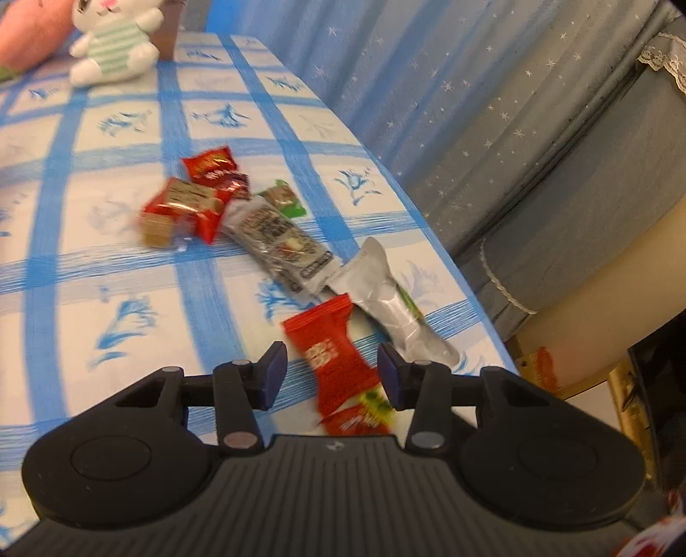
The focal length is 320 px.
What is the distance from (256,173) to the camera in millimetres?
275

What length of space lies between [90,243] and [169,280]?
69 mm

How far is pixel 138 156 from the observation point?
0.231m

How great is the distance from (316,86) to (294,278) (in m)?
0.625

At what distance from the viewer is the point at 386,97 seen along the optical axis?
2.410ft

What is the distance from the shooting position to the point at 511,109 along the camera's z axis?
0.810 metres

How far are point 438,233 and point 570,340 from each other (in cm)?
75.8

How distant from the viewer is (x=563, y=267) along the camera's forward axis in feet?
2.942

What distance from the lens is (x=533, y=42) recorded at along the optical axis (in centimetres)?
60.2

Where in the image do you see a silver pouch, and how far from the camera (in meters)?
(386, 300), 0.223 meters

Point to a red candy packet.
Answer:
(330, 338)

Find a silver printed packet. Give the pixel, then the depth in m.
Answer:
[278,240], 0.216 m

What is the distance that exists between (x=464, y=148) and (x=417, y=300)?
0.899 m

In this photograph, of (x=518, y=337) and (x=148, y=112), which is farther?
(x=518, y=337)

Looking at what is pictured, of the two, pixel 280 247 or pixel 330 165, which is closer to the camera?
pixel 280 247

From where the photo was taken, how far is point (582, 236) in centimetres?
80.0

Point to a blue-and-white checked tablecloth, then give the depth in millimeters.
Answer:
[106,274], 170 millimeters

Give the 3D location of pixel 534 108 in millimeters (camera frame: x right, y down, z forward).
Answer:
(641, -521, 780)

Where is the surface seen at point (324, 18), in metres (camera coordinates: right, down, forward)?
(-0.020, -0.530, 0.516)

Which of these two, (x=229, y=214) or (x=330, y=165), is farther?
(x=330, y=165)

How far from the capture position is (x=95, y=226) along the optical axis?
0.182 meters
